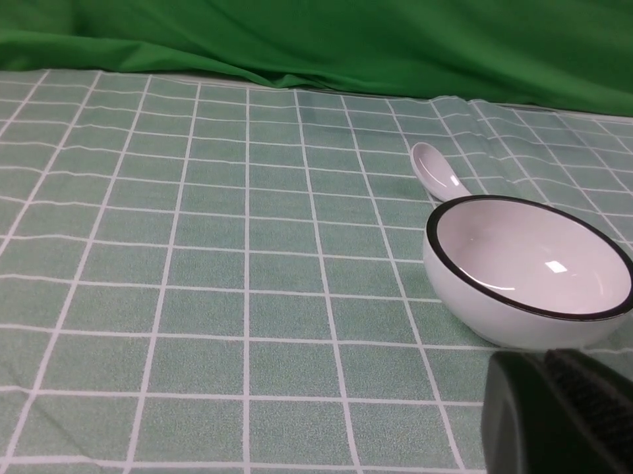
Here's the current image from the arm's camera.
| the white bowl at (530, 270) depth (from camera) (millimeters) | 358 |
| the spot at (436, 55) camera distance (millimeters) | 602 |
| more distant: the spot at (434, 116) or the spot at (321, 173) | spot at (434, 116) |
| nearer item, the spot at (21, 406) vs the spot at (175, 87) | spot at (21, 406) |
